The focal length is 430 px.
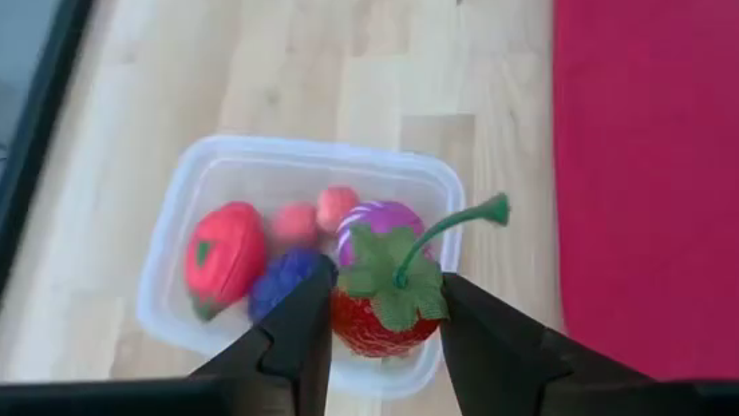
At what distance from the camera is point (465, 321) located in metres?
0.086

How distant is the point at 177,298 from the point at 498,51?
261mm

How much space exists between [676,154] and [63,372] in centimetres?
41.9

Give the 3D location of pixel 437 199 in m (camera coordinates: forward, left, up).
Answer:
(0.239, -0.037, 0.004)

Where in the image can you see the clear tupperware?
(176, 265)

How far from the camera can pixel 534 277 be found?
250 millimetres

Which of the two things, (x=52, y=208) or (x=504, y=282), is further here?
(x=52, y=208)

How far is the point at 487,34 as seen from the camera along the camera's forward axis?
1.002 ft

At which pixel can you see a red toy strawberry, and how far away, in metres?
(382, 320), 0.097 metres

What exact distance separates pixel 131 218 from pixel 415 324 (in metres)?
0.291

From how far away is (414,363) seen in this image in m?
0.203

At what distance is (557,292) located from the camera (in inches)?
9.63

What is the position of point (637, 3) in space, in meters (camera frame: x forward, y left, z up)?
(0.286, -0.172, 0.131)

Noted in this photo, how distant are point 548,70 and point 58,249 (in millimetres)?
380

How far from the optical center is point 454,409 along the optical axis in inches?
9.31

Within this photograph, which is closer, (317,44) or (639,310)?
(639,310)

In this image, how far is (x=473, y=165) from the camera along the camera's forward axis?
0.278m

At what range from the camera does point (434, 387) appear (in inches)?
9.53

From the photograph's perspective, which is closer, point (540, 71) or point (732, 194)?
point (732, 194)
